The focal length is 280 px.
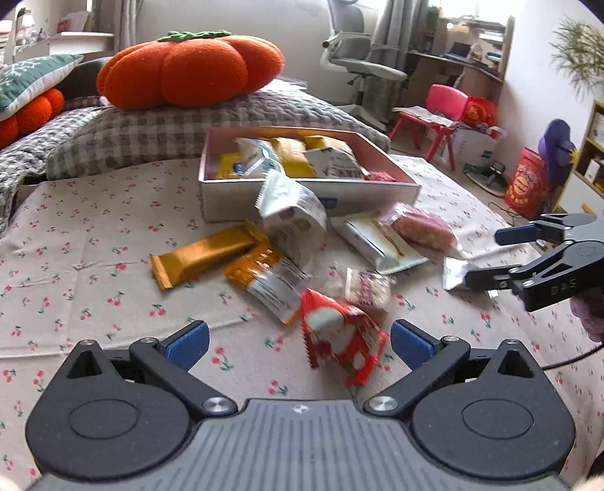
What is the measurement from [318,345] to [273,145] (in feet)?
0.956

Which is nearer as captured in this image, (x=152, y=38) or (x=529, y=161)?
(x=529, y=161)

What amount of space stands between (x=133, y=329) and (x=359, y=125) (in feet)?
1.651

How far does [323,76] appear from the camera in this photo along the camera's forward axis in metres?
2.030

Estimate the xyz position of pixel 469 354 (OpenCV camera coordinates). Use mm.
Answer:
(59, 34, 81)

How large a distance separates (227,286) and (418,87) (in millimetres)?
2441

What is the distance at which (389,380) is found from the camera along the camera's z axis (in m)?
0.169

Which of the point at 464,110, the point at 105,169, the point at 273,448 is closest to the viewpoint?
the point at 273,448

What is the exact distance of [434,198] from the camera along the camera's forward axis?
396mm

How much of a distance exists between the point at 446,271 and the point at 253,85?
0.425 meters

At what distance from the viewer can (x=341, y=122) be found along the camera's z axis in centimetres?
48.0

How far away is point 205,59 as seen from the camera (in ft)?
1.084

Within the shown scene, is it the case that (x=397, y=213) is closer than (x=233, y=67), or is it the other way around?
(x=397, y=213)

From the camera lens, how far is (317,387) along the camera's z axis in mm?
165

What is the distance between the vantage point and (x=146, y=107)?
0.371 metres

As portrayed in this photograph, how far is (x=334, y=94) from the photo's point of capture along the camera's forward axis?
7.116 feet

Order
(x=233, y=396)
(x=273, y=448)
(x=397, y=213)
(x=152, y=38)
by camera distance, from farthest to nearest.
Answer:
(x=152, y=38), (x=397, y=213), (x=233, y=396), (x=273, y=448)

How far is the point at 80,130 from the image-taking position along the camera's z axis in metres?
0.333

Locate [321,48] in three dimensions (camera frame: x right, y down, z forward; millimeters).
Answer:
(183, -1712, 1850)

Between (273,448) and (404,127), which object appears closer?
(273,448)

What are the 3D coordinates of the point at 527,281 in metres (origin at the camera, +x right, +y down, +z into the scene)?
(0.149, 0.016, 0.138)

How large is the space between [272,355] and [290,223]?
0.333 feet

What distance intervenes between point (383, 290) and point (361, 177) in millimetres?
161
